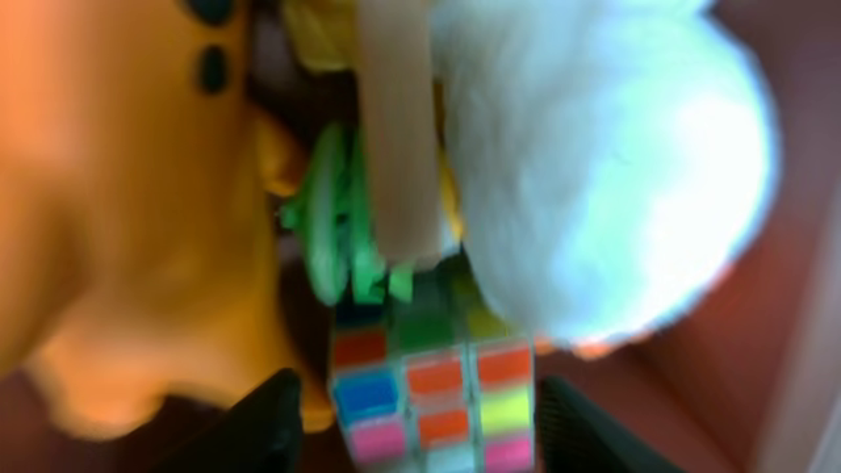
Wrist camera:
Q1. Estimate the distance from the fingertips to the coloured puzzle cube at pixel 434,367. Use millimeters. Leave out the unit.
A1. 15

